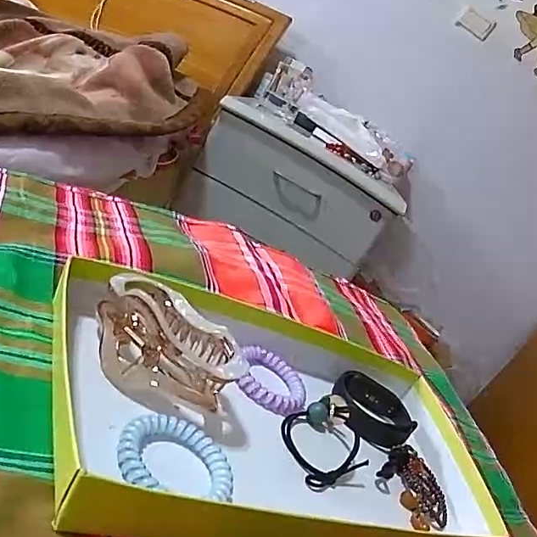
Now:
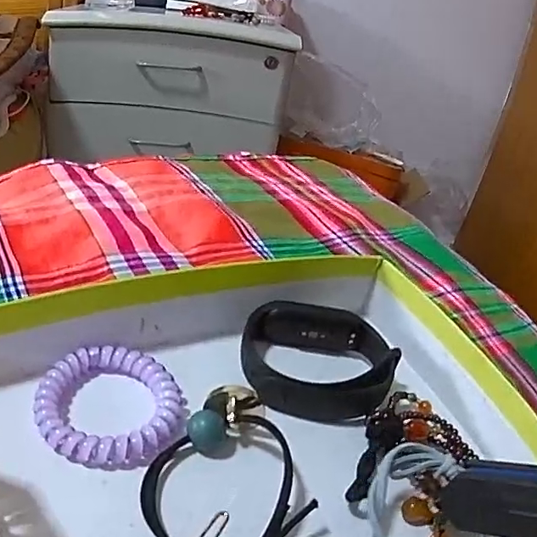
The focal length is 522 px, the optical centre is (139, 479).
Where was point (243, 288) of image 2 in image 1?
[341, 356]
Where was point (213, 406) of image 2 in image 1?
[324, 403]
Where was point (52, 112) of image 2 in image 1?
[190, 177]
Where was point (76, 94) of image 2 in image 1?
[216, 173]
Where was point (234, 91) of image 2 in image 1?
[337, 225]
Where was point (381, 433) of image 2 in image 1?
[396, 457]
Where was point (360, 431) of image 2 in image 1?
[385, 455]
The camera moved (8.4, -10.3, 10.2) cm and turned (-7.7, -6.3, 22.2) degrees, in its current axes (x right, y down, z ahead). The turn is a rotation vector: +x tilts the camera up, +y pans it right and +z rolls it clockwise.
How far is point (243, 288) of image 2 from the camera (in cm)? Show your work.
Match in image 1: (341, 356)
Lens distortion: too large to triangulate
Estimated depth ≈ 19.8 cm
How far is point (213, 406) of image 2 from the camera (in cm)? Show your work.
Match in image 1: (324, 403)
Lens distortion: too large to triangulate
Estimated depth ≈ 16.9 cm
